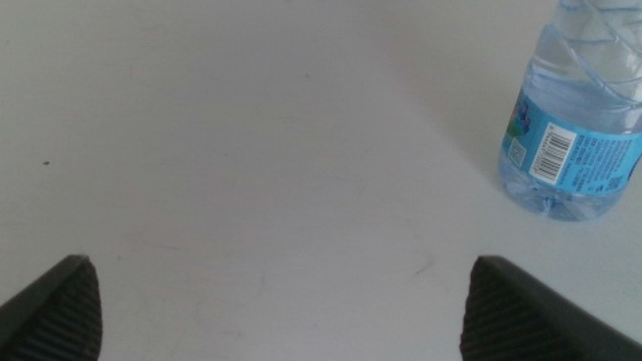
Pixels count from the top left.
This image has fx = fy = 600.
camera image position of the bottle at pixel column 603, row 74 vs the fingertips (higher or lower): higher
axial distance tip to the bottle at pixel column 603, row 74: 17.1 centimetres
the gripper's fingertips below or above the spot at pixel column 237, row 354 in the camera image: above
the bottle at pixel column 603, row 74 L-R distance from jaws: right: 15.3 centimetres
